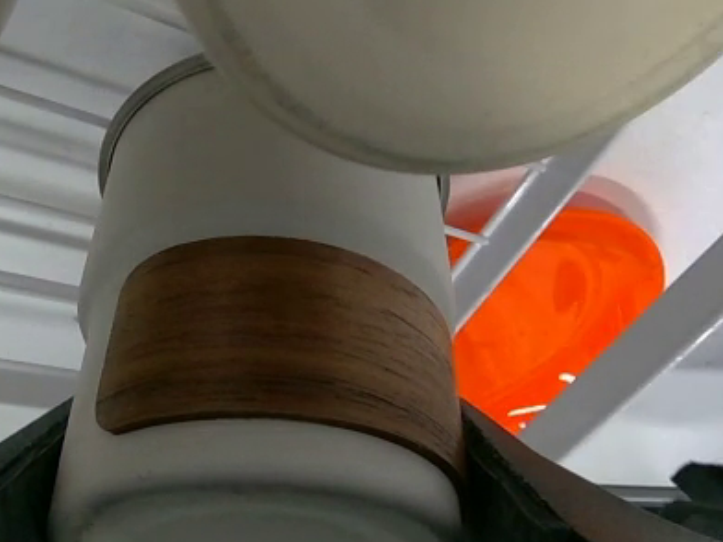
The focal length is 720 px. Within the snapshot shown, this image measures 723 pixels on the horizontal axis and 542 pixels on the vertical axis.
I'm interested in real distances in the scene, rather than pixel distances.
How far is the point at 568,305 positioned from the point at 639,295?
0.029m

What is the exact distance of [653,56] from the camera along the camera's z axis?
0.239 feet

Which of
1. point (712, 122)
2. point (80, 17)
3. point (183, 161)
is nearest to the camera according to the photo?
point (183, 161)

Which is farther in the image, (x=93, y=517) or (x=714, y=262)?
(x=714, y=262)

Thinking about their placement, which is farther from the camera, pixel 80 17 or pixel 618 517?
pixel 80 17

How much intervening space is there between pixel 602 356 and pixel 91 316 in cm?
11.5

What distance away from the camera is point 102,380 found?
0.103m

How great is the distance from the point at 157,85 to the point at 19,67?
6.2 cm

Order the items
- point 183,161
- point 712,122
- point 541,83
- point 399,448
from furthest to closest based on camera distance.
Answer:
point 712,122
point 183,161
point 399,448
point 541,83

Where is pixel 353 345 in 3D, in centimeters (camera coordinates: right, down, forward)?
(-0.1, 1.1, 10.1)

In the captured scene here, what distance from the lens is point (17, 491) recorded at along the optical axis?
9.7cm

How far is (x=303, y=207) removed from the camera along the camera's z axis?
113 mm

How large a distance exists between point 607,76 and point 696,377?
1.266ft

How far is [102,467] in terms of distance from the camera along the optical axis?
0.301 ft

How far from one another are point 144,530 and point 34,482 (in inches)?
0.91

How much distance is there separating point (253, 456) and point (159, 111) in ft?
0.251

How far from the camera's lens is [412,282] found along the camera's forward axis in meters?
0.118

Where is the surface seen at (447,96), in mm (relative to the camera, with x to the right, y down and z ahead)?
(8, -16, 69)

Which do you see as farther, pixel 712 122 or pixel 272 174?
pixel 712 122

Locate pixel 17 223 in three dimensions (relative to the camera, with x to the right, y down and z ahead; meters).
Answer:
(-0.104, -0.014, 0.211)

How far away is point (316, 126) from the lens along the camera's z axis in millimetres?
68

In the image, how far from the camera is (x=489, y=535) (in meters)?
0.110

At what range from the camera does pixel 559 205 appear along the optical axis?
19.9 centimetres
